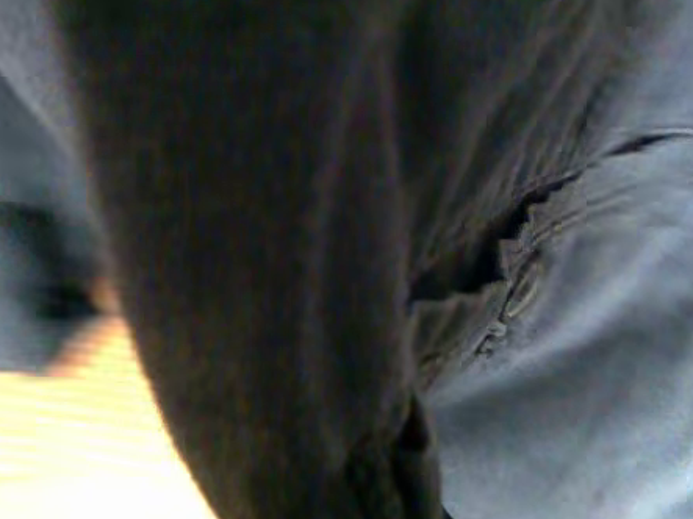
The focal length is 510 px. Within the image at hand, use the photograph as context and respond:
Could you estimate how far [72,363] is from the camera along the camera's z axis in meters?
0.22

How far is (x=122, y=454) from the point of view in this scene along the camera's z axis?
0.753 ft

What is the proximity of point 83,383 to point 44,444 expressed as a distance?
1.58 inches

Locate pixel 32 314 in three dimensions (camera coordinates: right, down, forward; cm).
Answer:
(-12.8, 2.3, 20.3)

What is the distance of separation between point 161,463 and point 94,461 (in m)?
0.03

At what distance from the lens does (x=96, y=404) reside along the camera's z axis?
22.4cm

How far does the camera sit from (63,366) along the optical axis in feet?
0.71

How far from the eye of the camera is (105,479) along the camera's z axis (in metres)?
0.23

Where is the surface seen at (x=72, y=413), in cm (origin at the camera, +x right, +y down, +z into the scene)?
(-12.3, 6.9, 22.5)

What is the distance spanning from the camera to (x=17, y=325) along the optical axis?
20.5cm

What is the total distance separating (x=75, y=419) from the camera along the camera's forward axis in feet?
0.74

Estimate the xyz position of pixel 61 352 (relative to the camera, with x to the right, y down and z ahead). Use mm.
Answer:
(-122, 40, 214)

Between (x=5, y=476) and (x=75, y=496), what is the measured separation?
0.115 ft

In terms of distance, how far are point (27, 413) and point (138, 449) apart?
53 millimetres

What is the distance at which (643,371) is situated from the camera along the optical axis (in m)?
0.22

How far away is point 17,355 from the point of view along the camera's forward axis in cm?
21.3

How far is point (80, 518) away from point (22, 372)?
0.08 meters
